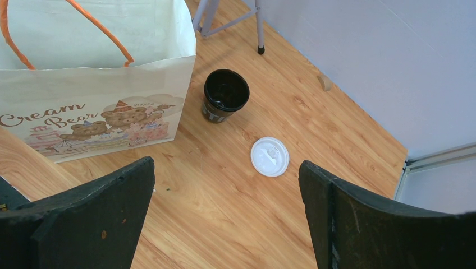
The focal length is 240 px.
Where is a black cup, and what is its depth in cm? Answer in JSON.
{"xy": [227, 89], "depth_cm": 51.7}
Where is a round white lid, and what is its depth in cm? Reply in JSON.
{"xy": [270, 154], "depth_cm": 55.7}
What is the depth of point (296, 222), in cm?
52.6
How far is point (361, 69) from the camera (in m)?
0.655
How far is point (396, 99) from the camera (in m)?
0.653
